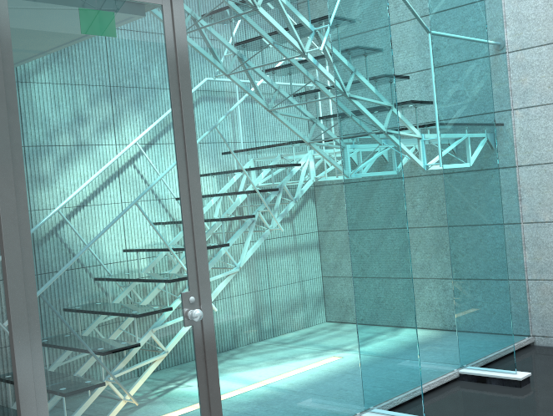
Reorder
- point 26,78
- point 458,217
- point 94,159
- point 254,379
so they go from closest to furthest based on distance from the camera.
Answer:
point 26,78, point 94,159, point 254,379, point 458,217

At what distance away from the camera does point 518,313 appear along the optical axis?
199 inches

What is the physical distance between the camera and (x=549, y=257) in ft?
16.5

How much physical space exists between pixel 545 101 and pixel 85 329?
355 centimetres

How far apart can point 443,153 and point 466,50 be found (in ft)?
2.06

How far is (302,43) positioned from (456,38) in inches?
46.3

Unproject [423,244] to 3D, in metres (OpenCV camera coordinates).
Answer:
(0.86, 0.21, 4.30)

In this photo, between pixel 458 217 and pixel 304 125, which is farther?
pixel 458 217

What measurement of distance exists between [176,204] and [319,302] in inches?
38.2

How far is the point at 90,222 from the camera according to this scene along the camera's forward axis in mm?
2817

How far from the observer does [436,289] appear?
14.3 feet

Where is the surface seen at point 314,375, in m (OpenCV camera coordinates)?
(0.19, 0.82, 3.61)

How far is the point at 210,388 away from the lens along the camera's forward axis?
3156 mm

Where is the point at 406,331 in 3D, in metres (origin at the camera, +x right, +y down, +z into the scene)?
(0.64, 0.61, 3.62)

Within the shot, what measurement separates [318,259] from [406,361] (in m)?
0.67

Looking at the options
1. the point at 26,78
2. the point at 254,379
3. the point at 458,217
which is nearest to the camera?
the point at 26,78

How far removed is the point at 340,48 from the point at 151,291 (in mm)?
1624

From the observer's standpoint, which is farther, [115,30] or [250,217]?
[250,217]

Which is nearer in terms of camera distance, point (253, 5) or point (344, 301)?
point (253, 5)

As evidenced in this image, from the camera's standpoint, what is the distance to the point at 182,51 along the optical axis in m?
3.14

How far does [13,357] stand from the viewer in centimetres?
259

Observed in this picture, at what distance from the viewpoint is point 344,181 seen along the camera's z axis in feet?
12.6

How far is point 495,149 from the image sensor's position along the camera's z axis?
4217 mm
